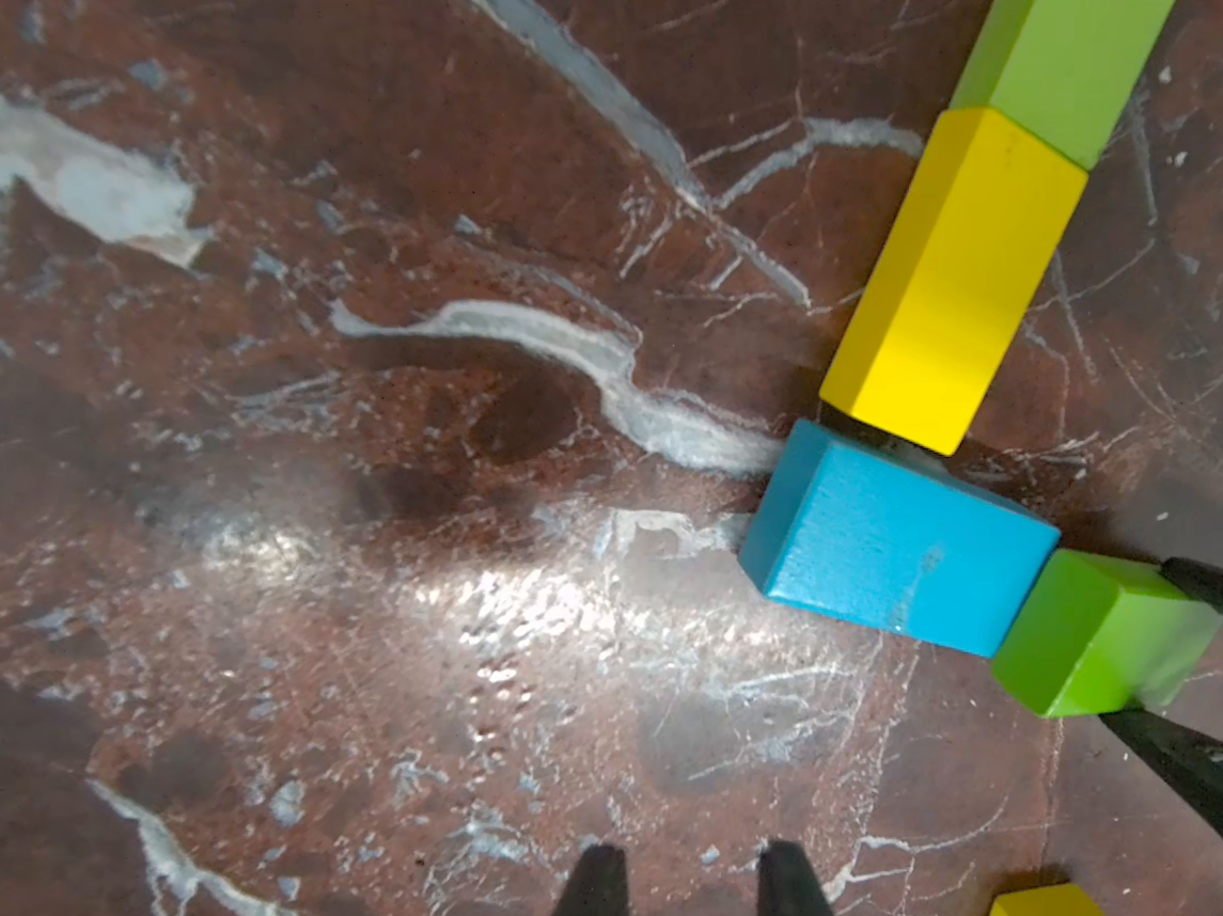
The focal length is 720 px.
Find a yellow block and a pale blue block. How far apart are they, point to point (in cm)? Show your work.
Yellow block: at (993, 191), depth ≈ 11.8 cm
Pale blue block: at (880, 542), depth ≈ 13.3 cm
Difference in the image plane ≈ 5.7 cm
Depth difference = 13.3 - 11.8 = 1.5 cm
Total distance = √(difference in the image plane² + depth difference²) = √(5.7² + 1.5²) = 5.9 cm
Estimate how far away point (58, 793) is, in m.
0.12
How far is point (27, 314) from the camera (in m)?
0.10
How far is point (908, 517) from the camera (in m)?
0.13
